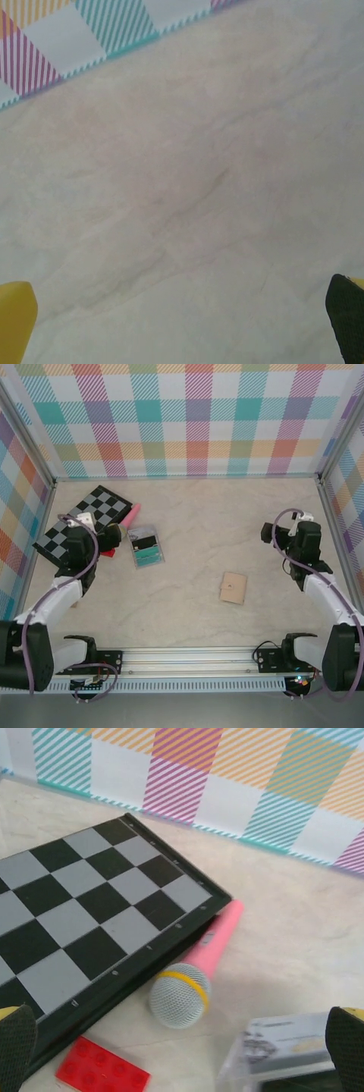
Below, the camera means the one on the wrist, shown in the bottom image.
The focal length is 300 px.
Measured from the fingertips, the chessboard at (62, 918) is 20.6 cm away.
